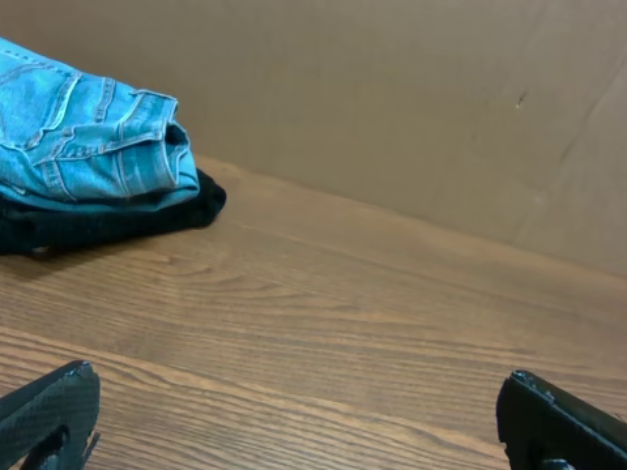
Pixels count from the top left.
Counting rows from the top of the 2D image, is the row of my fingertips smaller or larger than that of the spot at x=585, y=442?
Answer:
smaller
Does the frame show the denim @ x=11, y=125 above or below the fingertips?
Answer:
above
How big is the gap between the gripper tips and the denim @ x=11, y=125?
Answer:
40.5 centimeters
